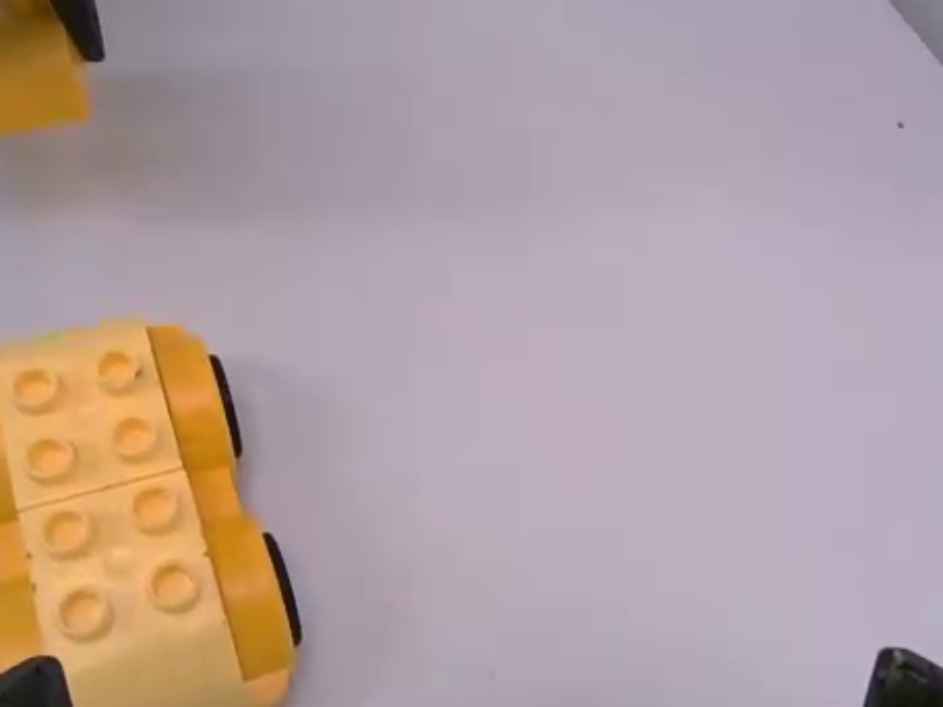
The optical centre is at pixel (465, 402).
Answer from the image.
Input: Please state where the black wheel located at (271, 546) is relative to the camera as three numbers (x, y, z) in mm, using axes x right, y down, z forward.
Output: (-41, 31, 173)
